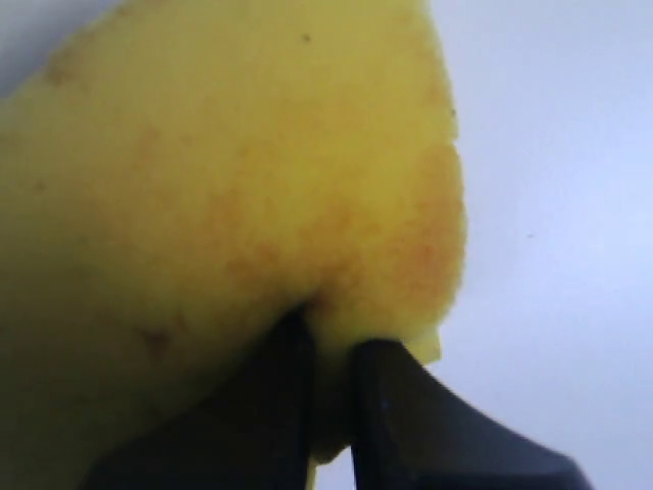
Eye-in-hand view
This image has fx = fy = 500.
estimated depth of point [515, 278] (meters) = 0.14
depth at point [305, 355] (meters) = 0.09
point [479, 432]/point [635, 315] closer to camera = point [479, 432]
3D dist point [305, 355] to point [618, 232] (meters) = 0.10
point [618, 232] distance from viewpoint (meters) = 0.14
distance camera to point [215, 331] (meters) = 0.10
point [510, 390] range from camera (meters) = 0.14
